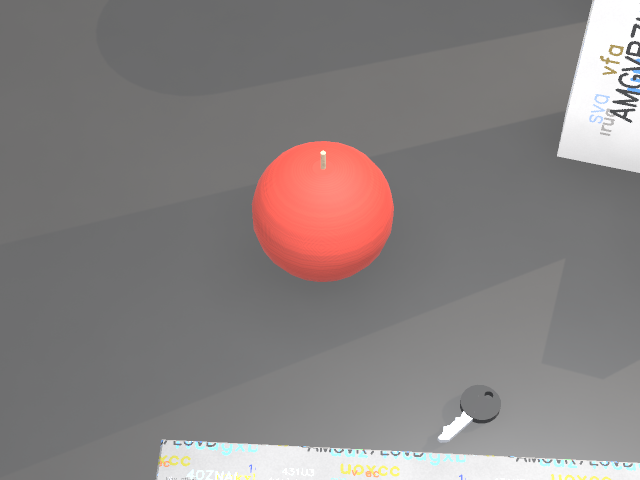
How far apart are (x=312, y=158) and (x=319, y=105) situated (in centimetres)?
11.6

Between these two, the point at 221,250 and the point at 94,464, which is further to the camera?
the point at 221,250

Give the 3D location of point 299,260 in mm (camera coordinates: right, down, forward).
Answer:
(-10, 10, 539)

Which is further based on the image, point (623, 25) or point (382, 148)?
point (382, 148)

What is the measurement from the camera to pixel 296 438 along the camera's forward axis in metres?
0.521

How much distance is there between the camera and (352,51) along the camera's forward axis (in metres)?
0.679

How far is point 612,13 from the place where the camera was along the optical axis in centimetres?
54.6

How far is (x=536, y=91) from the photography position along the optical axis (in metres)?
0.659

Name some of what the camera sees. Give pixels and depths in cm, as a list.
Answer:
- key (473, 410): 52.6 cm

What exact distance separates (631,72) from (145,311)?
0.870 feet

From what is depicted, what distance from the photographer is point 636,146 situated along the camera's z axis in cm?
60.6

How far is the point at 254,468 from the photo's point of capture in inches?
17.16

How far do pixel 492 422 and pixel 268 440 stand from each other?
0.102 metres

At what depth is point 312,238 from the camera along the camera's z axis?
0.531 m

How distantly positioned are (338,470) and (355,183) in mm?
151

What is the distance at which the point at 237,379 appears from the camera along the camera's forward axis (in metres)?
0.540

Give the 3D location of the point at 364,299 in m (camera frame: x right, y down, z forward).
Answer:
(0.022, 0.029, 0.568)

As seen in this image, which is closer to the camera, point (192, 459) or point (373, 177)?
point (192, 459)
